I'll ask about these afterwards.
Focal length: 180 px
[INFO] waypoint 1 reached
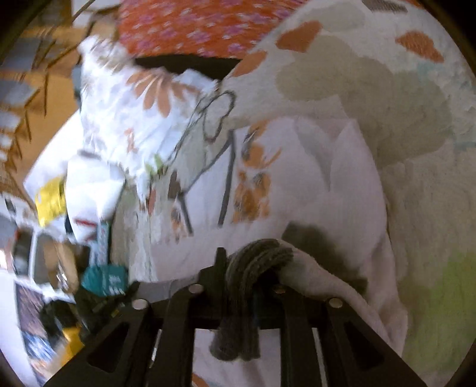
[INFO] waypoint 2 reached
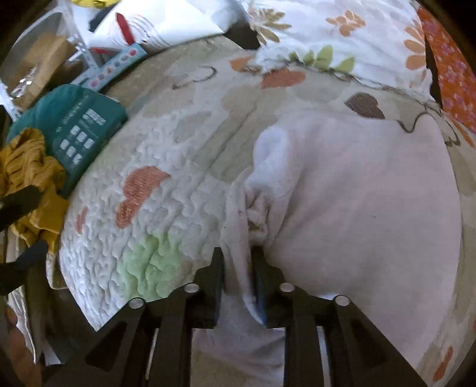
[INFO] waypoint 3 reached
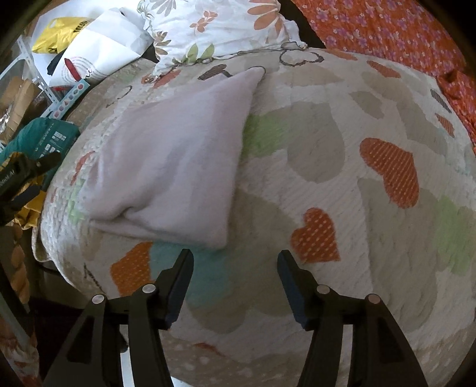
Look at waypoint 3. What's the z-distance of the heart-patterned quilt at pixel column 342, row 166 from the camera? 0.150 metres
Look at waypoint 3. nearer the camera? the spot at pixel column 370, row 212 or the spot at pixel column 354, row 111 The spot at pixel column 370, row 212
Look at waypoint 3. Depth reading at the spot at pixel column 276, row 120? 0.196 metres
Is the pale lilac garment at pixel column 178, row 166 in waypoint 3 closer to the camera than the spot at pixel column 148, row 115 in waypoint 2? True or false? True
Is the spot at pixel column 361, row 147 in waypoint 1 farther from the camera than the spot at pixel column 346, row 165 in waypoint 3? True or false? False
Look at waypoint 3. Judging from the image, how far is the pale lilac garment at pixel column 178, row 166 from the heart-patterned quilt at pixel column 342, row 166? 0.149 metres
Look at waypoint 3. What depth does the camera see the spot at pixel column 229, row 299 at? 0.126 metres
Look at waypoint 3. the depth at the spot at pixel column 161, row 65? 0.388 metres
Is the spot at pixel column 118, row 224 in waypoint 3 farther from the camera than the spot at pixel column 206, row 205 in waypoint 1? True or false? False
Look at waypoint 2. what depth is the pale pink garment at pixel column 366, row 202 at 0.134 metres
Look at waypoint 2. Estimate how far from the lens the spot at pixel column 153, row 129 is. 0.270 metres
